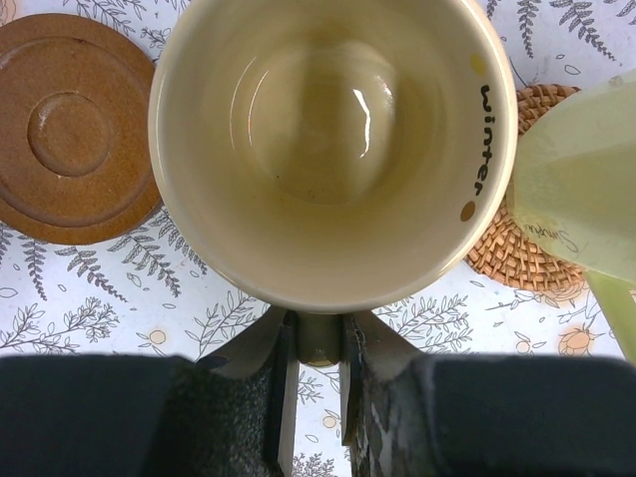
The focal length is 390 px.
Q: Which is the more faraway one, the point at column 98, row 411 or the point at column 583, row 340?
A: the point at column 583, row 340
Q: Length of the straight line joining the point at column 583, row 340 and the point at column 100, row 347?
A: ~10.6 inches
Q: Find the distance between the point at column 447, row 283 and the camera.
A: ~8.3 inches
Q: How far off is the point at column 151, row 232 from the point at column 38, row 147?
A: ~2.6 inches
